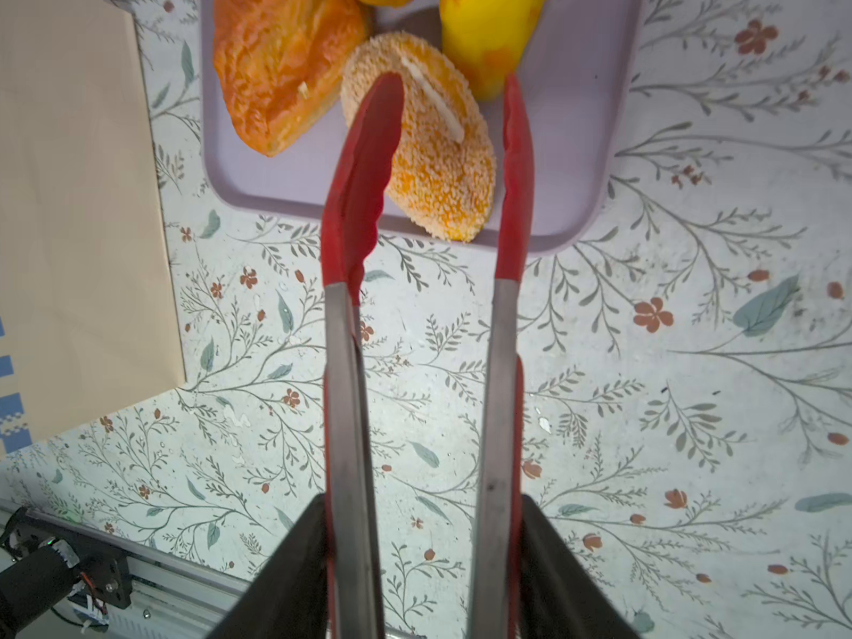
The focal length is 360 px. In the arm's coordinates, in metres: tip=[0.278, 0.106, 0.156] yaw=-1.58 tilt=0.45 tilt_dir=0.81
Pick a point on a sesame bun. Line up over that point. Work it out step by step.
Sesame bun: at (441, 166)
Where the gripper would land: (420, 514)
Offset right in the image ≈ -0.022 m (as if seen from straight overhead; perspective puts the point's pixel right of the landing spot)
Offset up in the image ≈ 0.102 m
Image right, in the arm's axes = (cos(yaw), sin(yaw)) = (cos(-1.58), sin(-1.58)) = (-0.009, -1.000)
Image up, in the arm's axes = (-sin(yaw), cos(yaw)) = (1.000, -0.009)
Move = offset right × image right + offset up × image up = -0.022 × (-0.009, -1.000) + 0.102 × (1.000, -0.009) = (0.102, 0.021) m
Goal = tip + move = (0.278, 0.106) + (0.102, 0.021) = (0.380, 0.127) m
Distance to move = √(0.102² + 0.021²) = 0.104 m
Already lined up (within 0.02 m)? 0.104 ≥ 0.02, so no
